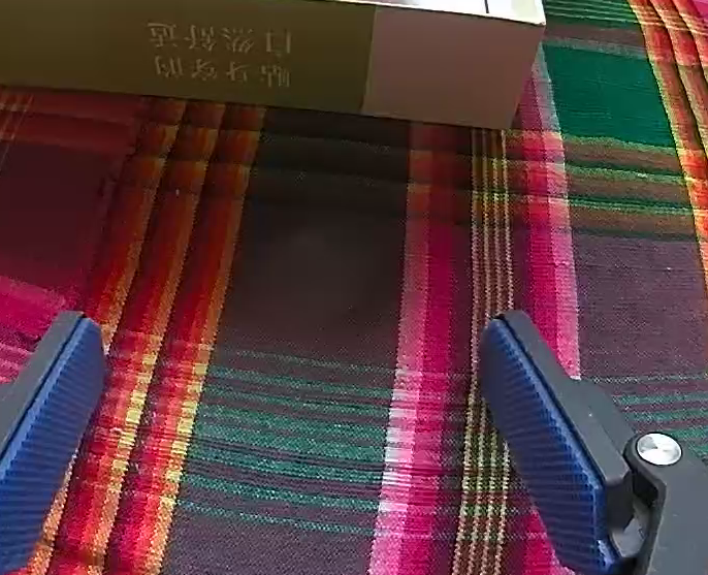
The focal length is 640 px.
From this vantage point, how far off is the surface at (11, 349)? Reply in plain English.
Estimated at 120 mm.
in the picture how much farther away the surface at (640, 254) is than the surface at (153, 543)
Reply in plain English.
Around 35 mm deeper.
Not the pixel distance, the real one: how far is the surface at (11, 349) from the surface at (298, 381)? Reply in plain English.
My estimate is 60 mm.
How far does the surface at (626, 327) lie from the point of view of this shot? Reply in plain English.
Roughly 133 mm from the viewpoint.
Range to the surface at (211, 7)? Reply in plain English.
Maybe 122 mm.
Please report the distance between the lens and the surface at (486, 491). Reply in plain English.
It's about 116 mm away.
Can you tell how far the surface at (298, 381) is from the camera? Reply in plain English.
It's roughly 124 mm from the lens.
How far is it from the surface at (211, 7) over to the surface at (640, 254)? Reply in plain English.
Estimated: 114 mm.
